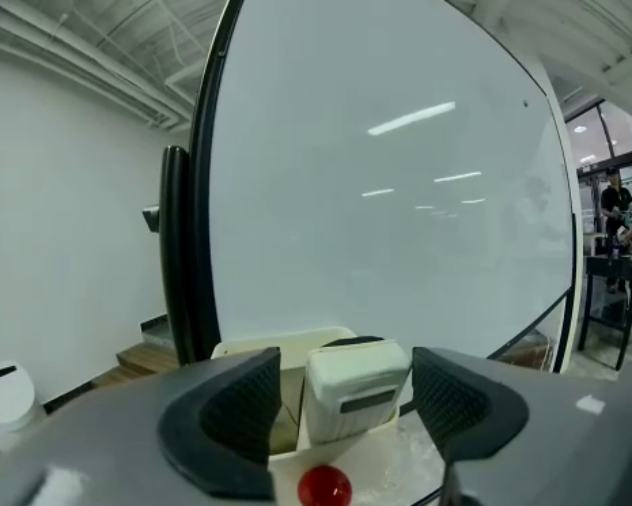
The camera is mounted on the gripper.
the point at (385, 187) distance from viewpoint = 21.2 centimeters.
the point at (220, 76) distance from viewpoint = 16.4 centimeters.
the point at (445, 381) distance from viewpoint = 5.9 centimeters.
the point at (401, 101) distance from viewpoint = 21.5 centimeters.
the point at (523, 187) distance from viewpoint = 30.4 centimeters.
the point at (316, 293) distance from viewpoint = 19.8 centimeters.
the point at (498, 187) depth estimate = 27.2 centimeters.
